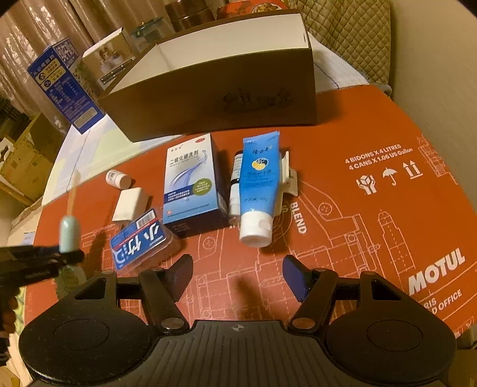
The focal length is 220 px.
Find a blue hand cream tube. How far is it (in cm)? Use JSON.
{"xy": [261, 160], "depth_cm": 24.0}
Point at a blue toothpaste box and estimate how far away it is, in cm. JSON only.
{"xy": [194, 187], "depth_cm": 24.0}
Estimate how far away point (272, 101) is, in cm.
26.7
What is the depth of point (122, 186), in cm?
32.3
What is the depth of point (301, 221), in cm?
23.0
